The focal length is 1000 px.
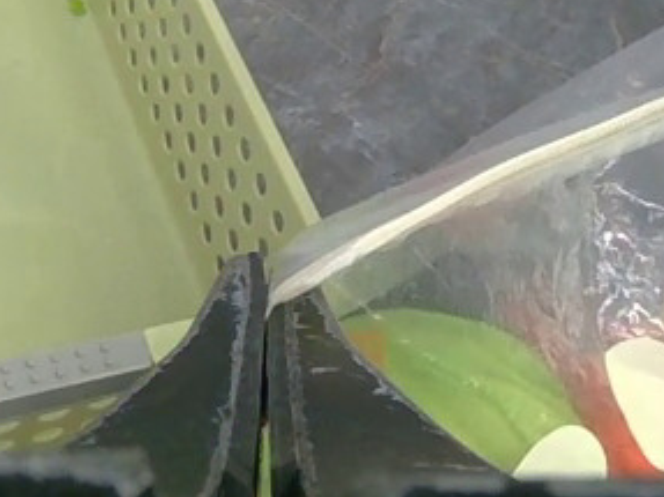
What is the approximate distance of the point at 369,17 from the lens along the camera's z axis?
504 millimetres

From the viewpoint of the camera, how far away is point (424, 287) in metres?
0.17

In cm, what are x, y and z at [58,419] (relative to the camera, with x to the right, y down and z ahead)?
(-7.1, 4.4, 26.1)

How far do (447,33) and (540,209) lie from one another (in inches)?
13.91

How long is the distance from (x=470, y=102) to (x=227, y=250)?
0.608 feet

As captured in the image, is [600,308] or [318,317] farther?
[600,308]

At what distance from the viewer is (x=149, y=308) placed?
1.190 ft

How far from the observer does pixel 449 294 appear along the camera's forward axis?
0.565 ft

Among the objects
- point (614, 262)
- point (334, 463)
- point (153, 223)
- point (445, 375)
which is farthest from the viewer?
point (153, 223)

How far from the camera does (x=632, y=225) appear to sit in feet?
0.64

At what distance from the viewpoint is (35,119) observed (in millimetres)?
394

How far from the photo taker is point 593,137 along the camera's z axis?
18.0 cm

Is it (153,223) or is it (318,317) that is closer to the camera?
(318,317)

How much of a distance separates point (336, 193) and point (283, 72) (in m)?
0.07

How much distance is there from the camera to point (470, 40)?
1.701 ft

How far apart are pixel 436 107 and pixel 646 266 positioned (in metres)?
0.29

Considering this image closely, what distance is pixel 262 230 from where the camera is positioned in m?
0.33

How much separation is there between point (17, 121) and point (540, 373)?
0.897 ft

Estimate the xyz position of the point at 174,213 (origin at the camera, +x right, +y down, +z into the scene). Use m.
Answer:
(-0.062, -0.014, 0.388)

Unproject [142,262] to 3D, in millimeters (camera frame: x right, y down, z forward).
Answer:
(-71, 5, 373)

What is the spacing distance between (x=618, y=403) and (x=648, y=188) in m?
0.04

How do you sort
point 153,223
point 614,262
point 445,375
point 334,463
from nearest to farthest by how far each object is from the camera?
point 334,463
point 445,375
point 614,262
point 153,223

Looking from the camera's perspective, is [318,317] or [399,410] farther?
[318,317]
